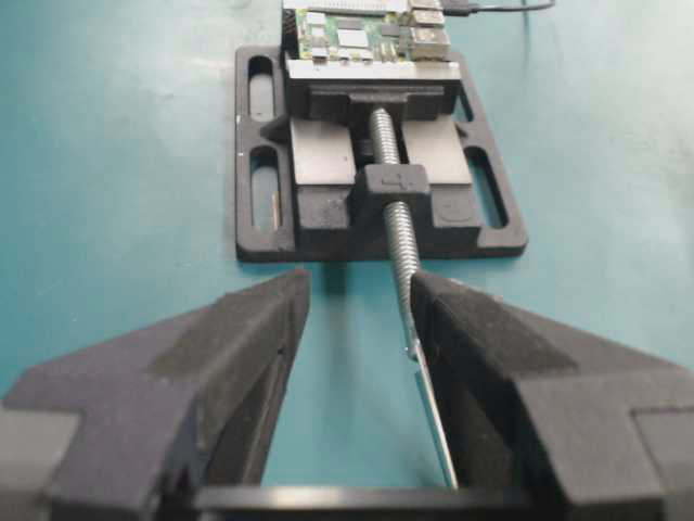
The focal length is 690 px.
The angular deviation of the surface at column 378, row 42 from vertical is 87°.
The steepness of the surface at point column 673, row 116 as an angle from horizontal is 0°.
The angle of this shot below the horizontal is 50°.
